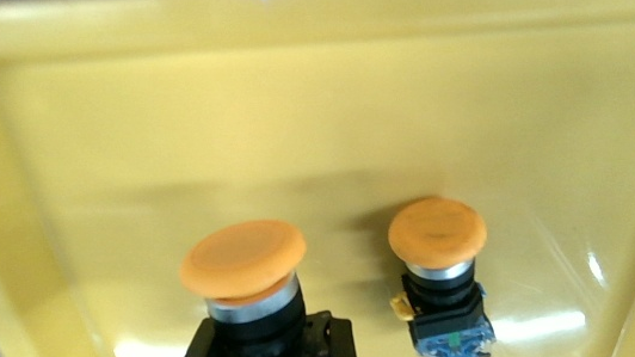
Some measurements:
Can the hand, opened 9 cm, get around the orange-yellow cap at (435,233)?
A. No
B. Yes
B

